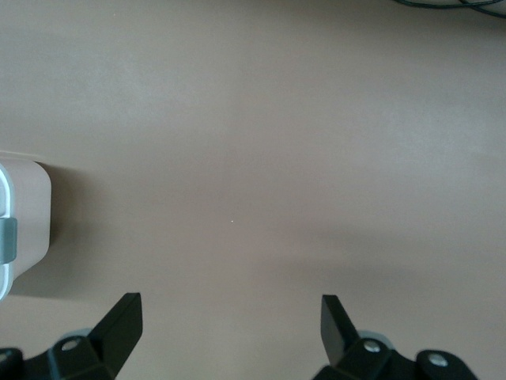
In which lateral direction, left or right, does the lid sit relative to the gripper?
Left
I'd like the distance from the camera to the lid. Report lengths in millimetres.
419 mm
